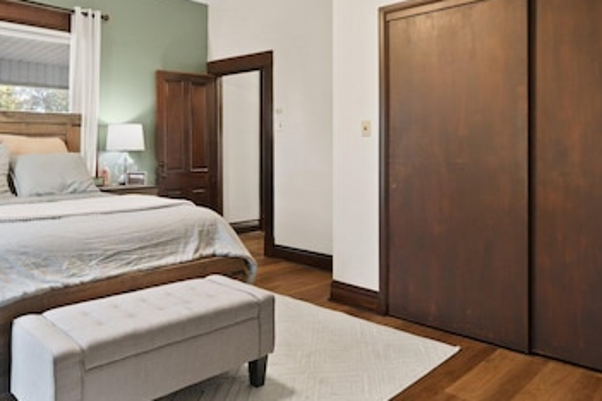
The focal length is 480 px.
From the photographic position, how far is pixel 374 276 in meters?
3.67

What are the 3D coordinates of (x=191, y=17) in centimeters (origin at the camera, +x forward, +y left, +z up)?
(542, 131, 217)

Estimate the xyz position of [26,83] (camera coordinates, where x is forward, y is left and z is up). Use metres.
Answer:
(4.00, 2.54, 1.08)

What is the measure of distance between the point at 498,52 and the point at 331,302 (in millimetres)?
2045

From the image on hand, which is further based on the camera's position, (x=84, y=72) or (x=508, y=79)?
(x=84, y=72)

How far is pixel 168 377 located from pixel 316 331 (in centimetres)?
138

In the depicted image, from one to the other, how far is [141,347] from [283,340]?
1306 mm

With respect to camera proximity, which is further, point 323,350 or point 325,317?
point 325,317

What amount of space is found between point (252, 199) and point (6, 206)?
4.33m

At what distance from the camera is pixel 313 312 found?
11.5ft

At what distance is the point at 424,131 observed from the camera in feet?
11.0

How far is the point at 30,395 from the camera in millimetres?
1679

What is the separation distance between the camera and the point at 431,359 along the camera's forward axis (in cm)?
290

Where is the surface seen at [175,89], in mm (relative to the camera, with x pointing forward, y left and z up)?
(5226, 1435, 1260)

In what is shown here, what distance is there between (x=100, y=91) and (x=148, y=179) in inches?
42.6

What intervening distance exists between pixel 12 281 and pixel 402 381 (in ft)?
6.24

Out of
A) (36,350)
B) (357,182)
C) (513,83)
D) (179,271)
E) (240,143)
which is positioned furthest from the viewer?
(240,143)

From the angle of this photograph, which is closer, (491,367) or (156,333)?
(156,333)

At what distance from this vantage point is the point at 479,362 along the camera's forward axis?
2930 millimetres

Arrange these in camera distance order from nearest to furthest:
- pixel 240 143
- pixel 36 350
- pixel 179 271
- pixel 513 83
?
pixel 36 350
pixel 179 271
pixel 513 83
pixel 240 143

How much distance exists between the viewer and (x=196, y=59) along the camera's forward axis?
5.53 m

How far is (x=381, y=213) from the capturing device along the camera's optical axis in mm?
3560

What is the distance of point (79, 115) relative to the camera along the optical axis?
423cm
